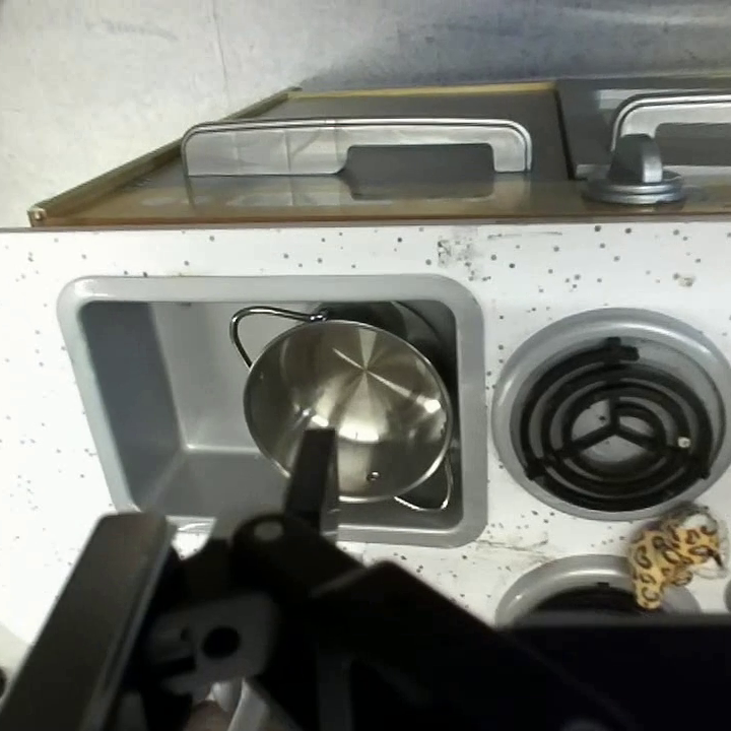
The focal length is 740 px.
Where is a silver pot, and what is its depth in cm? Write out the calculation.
Location: (351, 405)
Edge pixels: (253, 364), (446, 455)
Apparent span = sqrt((446 - 253)**2 + (455 - 364)**2) = 213 px
Physical span ~ 12.8 cm
Distance from the camera = focal length * physical span / apparent span = 740 * 12.8 / 213 = 44.5 cm
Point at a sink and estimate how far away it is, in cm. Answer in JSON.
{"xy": [472, 425], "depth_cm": 43.2}
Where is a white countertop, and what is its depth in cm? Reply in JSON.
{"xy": [9, 405], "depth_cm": 48.2}
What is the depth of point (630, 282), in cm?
36.9
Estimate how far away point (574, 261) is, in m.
0.37
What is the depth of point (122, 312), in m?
0.46
